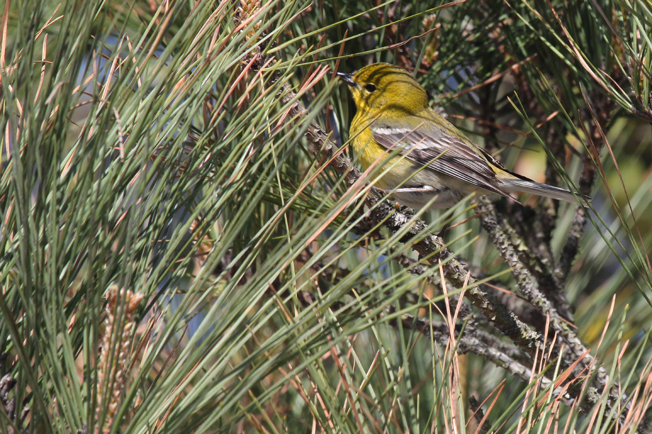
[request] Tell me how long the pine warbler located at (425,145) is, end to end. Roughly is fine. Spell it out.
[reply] thirteen centimetres
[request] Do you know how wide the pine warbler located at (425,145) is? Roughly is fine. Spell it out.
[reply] four centimetres
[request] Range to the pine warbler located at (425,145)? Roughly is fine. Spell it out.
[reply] thirty-eight centimetres
